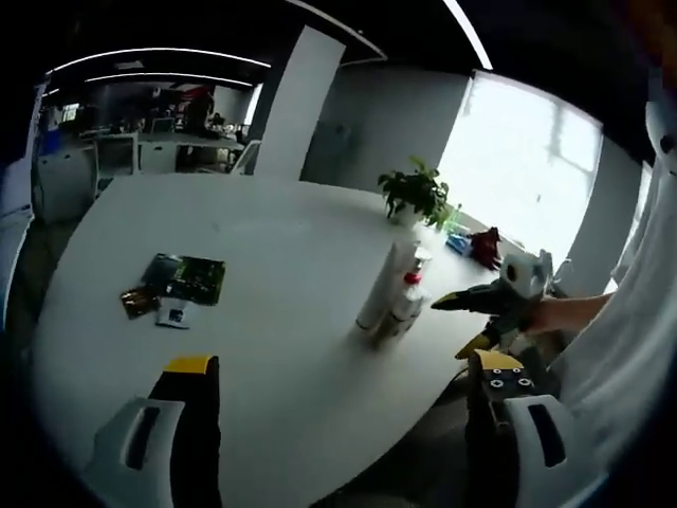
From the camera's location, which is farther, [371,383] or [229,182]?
[229,182]

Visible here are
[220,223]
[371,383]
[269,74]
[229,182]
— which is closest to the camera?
[371,383]

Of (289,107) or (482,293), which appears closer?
(482,293)

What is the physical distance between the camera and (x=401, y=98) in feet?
8.17

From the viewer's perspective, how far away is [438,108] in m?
2.19

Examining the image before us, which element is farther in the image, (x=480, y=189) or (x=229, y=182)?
(x=480, y=189)

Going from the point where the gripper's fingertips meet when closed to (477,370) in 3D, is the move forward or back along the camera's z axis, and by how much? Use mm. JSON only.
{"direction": "back", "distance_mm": 50}

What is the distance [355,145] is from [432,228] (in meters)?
2.30

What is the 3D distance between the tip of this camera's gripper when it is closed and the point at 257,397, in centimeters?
18.3

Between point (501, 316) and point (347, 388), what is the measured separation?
24.6cm

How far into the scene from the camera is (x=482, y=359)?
7.9 cm

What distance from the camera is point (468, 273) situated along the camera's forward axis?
0.85 meters

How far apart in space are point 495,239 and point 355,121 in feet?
9.31

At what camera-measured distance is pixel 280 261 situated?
0.49 metres

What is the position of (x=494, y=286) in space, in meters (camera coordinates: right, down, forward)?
(0.247, 0.053, 0.303)

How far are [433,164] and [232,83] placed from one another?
5.37 meters

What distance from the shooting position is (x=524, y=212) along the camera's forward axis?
1773 millimetres

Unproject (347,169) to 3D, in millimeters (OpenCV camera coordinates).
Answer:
(64, -1289, 3270)

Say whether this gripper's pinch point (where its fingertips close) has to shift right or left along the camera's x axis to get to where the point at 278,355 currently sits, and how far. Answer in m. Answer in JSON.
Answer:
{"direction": "left", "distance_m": 0.088}

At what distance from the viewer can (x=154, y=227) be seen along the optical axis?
412 millimetres

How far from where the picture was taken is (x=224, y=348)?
256mm

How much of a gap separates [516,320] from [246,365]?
382 mm

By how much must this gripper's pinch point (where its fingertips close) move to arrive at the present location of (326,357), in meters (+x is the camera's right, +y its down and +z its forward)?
(-0.023, 0.103, 0.185)

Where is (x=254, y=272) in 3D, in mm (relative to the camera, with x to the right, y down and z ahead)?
(-178, 37, 424)

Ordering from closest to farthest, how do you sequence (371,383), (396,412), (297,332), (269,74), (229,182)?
1. (396,412)
2. (371,383)
3. (297,332)
4. (229,182)
5. (269,74)

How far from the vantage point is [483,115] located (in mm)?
1862

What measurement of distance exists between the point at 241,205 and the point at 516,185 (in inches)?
99.38
